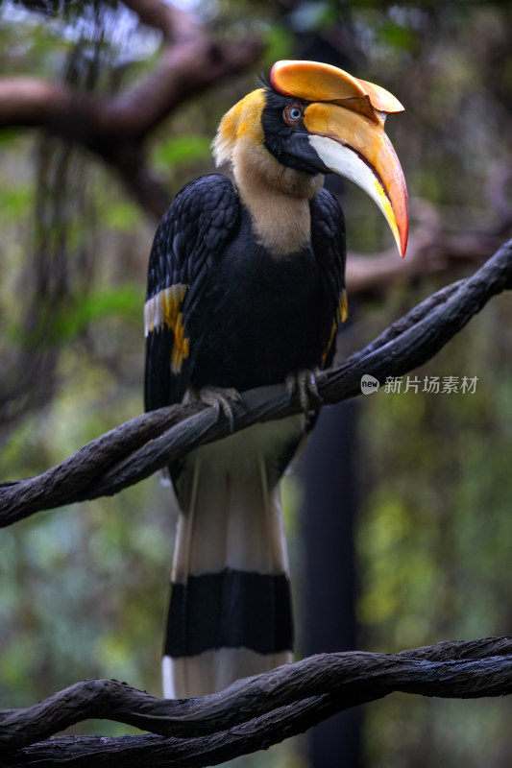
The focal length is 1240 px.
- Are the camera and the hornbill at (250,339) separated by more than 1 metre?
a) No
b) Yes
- b) Yes
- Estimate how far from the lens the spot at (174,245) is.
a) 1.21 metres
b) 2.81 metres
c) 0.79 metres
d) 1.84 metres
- d) 1.84 metres
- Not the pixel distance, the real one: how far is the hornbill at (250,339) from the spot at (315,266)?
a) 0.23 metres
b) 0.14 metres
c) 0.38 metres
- b) 0.14 metres
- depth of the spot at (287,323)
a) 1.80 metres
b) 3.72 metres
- a) 1.80 metres
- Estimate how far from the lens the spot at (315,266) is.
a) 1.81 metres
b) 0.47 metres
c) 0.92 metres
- a) 1.81 metres
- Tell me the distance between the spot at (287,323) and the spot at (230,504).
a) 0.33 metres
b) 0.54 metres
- a) 0.33 metres
